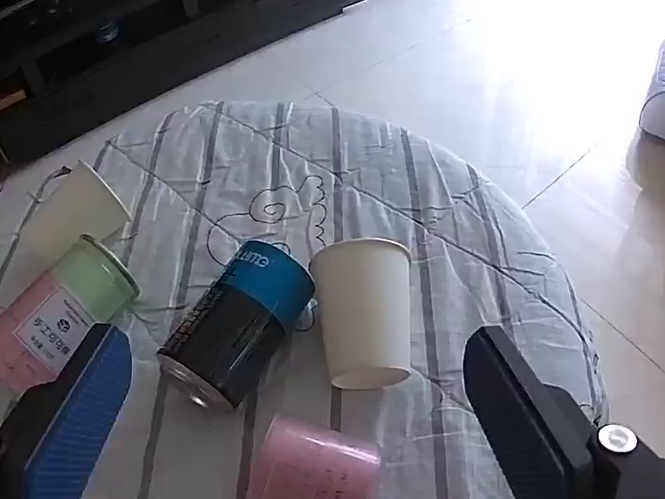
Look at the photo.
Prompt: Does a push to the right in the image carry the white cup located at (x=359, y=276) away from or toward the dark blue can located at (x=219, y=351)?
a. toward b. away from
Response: b

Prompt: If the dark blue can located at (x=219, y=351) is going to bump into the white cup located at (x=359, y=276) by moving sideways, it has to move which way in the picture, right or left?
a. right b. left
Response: a

